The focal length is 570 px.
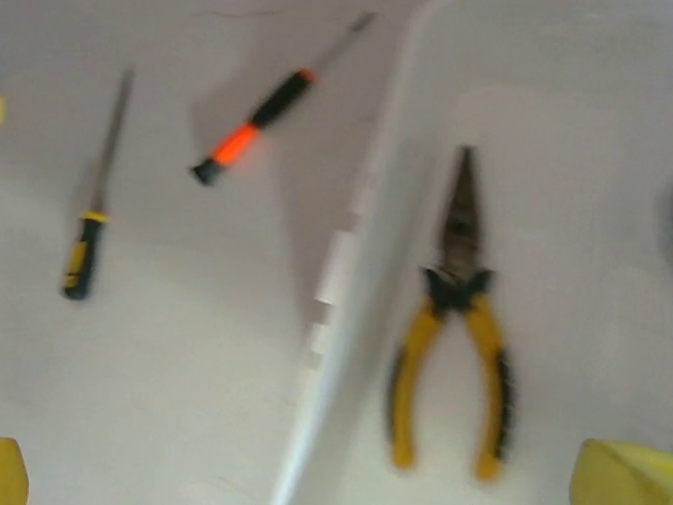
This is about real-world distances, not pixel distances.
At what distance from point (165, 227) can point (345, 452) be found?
0.599 feet

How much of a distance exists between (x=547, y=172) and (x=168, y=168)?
23.3cm

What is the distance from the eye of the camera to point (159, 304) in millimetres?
353

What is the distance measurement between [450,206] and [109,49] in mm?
294

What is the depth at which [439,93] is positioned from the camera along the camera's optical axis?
0.296 m

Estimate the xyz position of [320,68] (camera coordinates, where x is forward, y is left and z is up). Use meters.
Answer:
(0.352, 0.010, 0.113)

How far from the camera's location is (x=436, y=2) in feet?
0.837

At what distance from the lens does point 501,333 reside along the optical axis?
277 mm

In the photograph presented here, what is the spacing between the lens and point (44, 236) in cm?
40.2

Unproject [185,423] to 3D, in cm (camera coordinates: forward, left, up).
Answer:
(32.7, 8.9, -10.1)

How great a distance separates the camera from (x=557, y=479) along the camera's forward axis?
10.08 inches

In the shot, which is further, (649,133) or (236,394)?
(236,394)

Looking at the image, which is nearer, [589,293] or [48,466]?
[589,293]

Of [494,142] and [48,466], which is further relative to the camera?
[48,466]

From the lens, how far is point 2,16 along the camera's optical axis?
48.1 centimetres

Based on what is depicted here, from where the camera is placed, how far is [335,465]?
28.2cm

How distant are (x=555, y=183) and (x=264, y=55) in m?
0.198

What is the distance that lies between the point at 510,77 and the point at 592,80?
0.039m

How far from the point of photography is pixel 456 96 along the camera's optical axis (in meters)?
0.312

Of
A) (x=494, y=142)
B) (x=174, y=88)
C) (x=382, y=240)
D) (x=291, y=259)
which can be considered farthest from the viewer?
(x=174, y=88)

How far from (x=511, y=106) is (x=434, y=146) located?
1.71 inches

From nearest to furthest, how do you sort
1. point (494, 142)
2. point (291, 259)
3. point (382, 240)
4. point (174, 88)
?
1. point (382, 240)
2. point (494, 142)
3. point (291, 259)
4. point (174, 88)

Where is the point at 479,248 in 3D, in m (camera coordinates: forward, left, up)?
(0.285, -0.070, 0.002)
